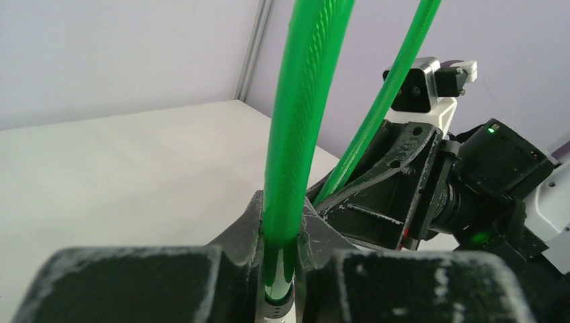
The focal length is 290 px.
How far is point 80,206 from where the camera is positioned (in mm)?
378

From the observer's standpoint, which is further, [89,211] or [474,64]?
[89,211]

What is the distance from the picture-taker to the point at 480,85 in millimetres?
617

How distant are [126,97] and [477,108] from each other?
0.763 meters

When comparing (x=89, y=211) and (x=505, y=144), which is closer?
(x=505, y=144)

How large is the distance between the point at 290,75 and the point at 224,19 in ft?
2.471

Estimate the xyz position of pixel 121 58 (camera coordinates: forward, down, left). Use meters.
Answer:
(0.560, -0.203, 0.323)

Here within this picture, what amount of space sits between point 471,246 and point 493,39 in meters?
0.508

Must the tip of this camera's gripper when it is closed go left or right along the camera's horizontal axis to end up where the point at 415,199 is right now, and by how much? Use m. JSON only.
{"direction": "right", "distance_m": 0.096}

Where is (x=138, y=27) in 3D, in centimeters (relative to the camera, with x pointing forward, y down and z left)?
(55.9, -26.1, 28.9)

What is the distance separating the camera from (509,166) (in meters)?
0.247

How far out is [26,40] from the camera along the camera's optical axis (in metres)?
0.431

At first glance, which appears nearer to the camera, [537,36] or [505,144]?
[505,144]

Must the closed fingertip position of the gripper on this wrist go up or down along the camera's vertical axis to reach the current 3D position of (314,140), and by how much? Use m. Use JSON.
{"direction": "up", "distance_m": 0.023}

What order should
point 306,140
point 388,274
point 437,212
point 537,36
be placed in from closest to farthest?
point 388,274
point 306,140
point 437,212
point 537,36

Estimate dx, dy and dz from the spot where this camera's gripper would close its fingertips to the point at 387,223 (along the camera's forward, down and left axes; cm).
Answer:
(6.2, 2.7, -7.6)

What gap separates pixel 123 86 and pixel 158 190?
281 mm

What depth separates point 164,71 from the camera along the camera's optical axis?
2.154 feet

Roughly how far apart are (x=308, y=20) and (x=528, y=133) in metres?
0.735

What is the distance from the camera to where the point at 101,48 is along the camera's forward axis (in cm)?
52.2

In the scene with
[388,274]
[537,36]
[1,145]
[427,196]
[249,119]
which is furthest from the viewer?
[249,119]

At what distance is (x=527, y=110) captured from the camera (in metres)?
0.589

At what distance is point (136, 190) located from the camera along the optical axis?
1.431 ft

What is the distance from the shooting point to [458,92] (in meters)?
0.222

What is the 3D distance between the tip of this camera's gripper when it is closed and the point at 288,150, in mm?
77

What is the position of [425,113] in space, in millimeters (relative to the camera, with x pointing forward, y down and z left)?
(238, -40, -114)

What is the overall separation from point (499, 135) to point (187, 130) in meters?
0.565
